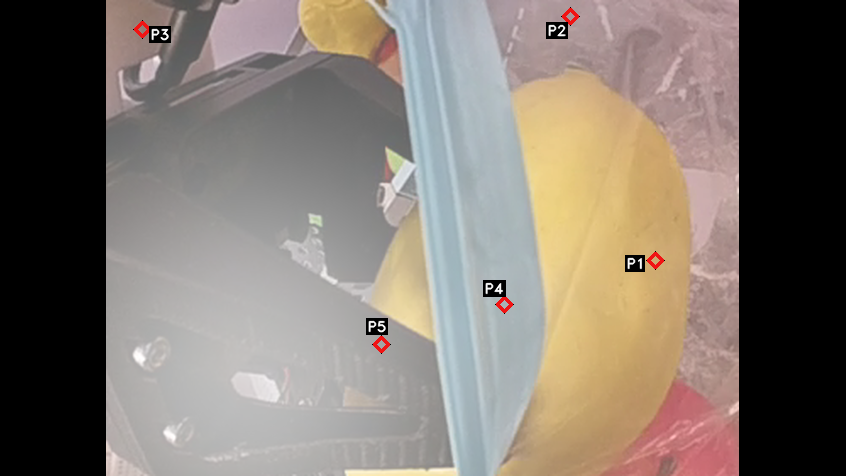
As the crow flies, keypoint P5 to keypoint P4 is 2.0 cm.
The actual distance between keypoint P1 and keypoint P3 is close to 11.8 cm.
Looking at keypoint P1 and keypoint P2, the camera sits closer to keypoint P1.
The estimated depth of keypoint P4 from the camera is 8.7 cm.
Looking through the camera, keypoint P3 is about 11.1 cm away.
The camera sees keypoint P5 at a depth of 8.7 cm.
